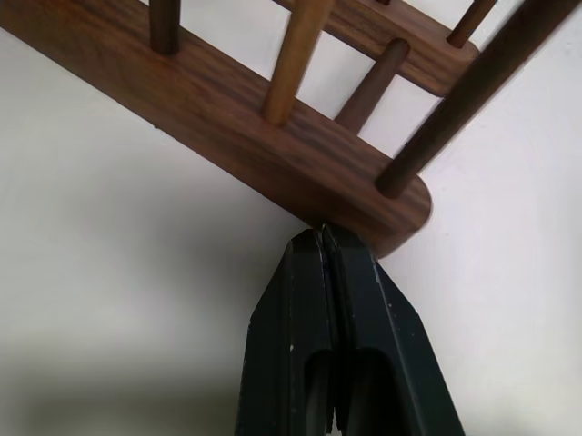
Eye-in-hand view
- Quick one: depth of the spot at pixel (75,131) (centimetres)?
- 10.1 cm
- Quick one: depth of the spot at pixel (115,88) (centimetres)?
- 10.5 cm
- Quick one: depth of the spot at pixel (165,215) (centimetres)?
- 9.7 cm
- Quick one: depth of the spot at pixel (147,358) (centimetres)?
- 8.2 cm
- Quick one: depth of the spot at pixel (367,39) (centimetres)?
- 16.8 cm
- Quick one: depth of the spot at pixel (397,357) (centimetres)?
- 5.7 cm
